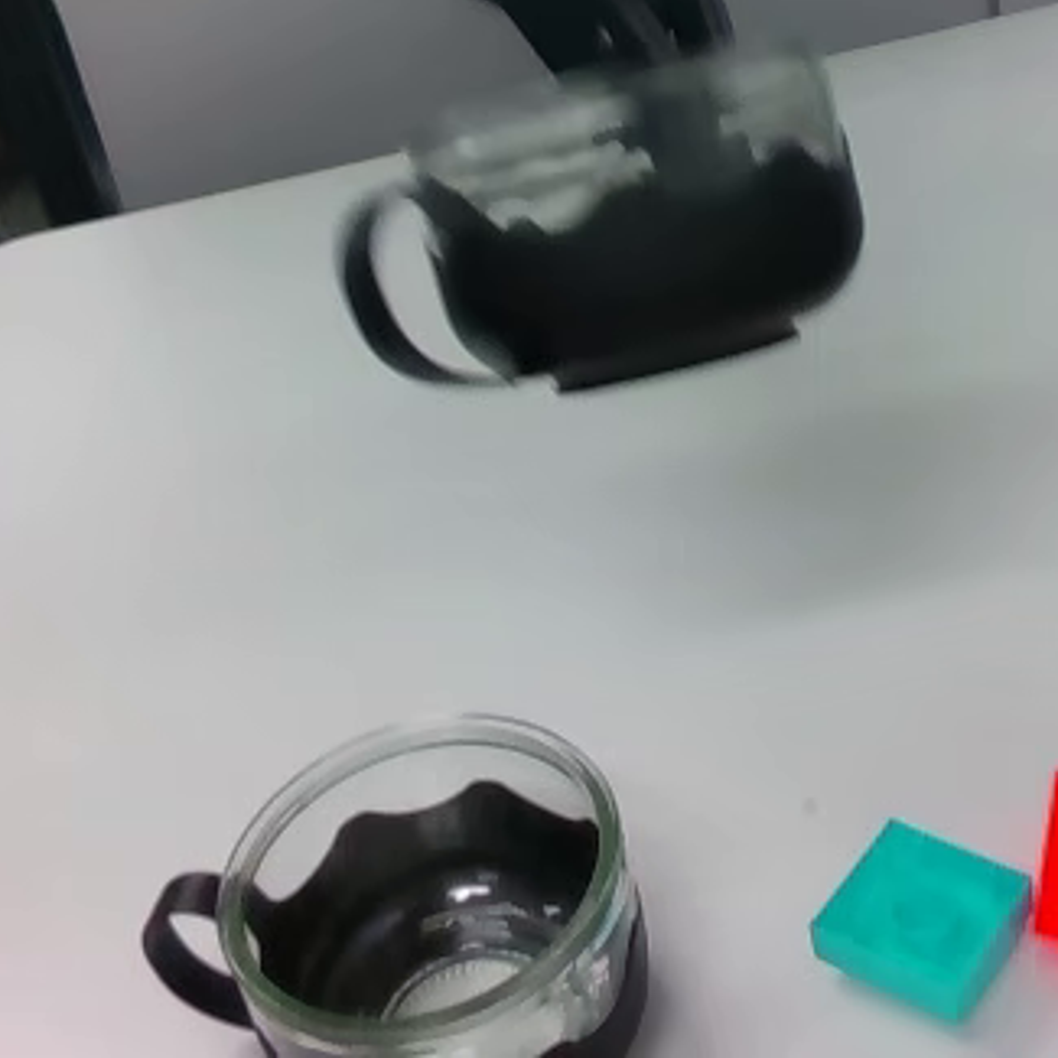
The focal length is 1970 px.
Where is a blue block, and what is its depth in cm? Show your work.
Location: (929, 913)
Endpoints: (849, 881), (1003, 958)
Span in pixels = √((1003 - 849)² + (958 - 881)²) = 172 px
Actual span ≈ 3.2 cm
Distance from the camera = focal length × actual span / span in pixels = 1970 × 3.2 / 172 = 36.7 cm
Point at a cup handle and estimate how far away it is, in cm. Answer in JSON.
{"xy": [190, 978], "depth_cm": 38.1}
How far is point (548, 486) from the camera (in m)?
0.53
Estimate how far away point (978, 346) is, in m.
0.55
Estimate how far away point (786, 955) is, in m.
0.39
